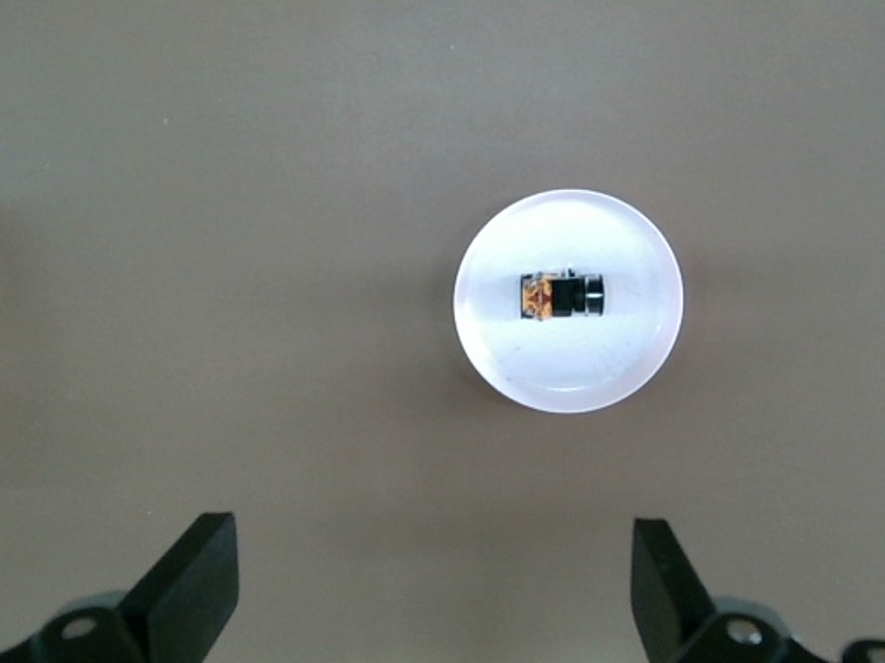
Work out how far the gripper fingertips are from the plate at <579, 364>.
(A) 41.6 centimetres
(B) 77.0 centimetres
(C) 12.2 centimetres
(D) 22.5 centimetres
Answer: A
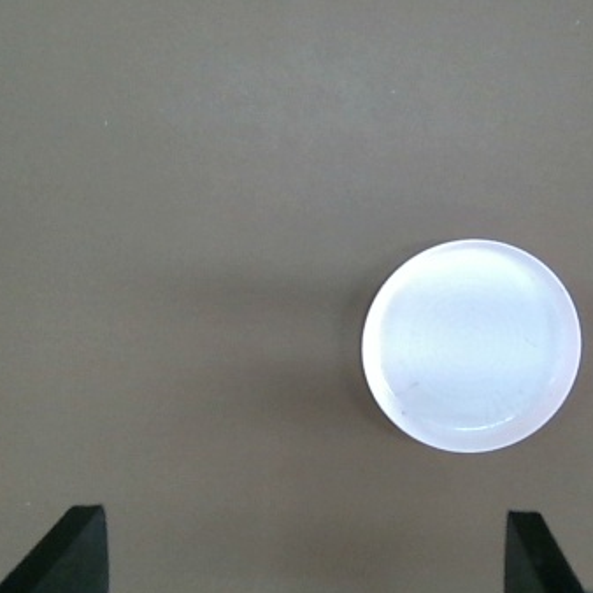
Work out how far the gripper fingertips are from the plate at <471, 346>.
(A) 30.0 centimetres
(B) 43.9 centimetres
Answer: B
